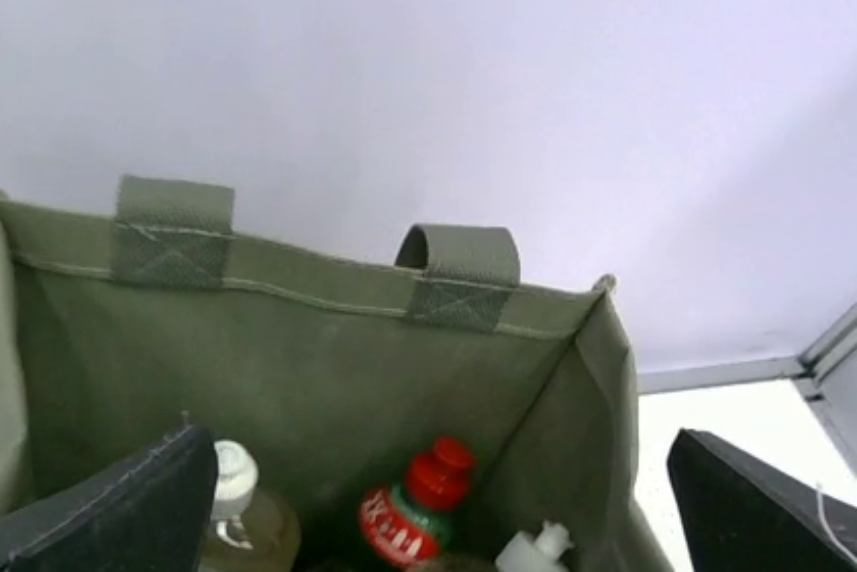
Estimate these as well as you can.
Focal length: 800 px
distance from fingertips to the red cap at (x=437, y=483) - 24 cm
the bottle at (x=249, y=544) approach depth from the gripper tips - 9 cm
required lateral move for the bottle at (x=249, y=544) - left
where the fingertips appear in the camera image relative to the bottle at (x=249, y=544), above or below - above
